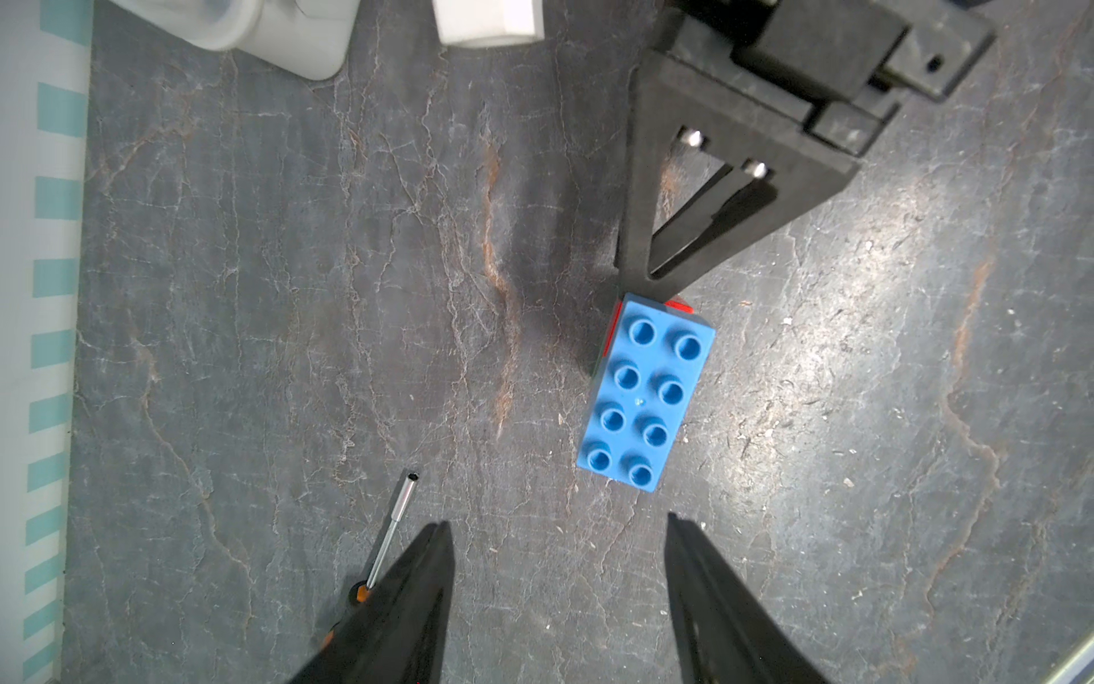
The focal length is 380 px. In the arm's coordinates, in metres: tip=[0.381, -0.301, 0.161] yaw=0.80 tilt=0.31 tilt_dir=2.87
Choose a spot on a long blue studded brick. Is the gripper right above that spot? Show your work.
Long blue studded brick: at (658, 347)
Going straight down, the gripper lands at: (573, 446)
Gap right in the image ≈ 0.030 m
Gap up in the image ≈ 0.037 m
Image right, in the arm's axes = (cos(yaw), sin(yaw)) = (cos(0.80), sin(0.80)) = (0.697, 0.717)
Image up, in the arm's axes = (-sin(yaw), cos(yaw)) = (-0.717, 0.697)
Move = gap right × image right + gap up × image up = 0.030 × (0.697, 0.717) + 0.037 × (-0.717, 0.697) = (-0.006, 0.047) m
Target = tip + move = (0.381, -0.301) + (-0.006, 0.047) = (0.375, -0.254) m
Distance to move = √((-0.006)² + 0.047²) = 0.047 m
Lined up (within 0.02 m)? 0.047 ≥ 0.02, so no
